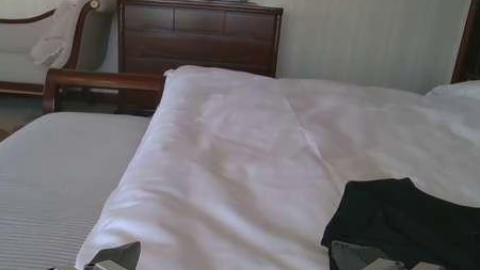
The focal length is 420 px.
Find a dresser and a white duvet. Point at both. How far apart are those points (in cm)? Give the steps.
Dresser: at (168, 33), depth ≈ 290.5 cm
White duvet: at (227, 193), depth ≈ 55.3 cm
Offset in the image plane ≈ 94.1 cm
Depth offset = 290.5 − 55.3 = 235.2 cm
Distance = √(offset in the image plane² + depth offset²) = √(94.1² + 235.2²) = 253.3 cm
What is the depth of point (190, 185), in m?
0.569
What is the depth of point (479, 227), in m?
0.512
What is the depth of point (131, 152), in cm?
118.6
